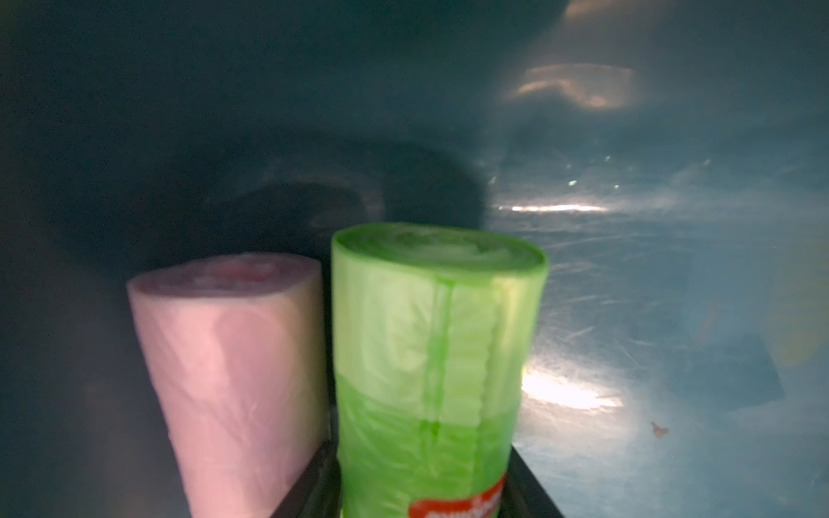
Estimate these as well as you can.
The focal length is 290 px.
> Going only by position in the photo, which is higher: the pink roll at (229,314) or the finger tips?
The pink roll at (229,314).
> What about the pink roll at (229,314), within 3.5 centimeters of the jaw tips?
Nope.
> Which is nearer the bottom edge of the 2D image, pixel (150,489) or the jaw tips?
Pixel (150,489).
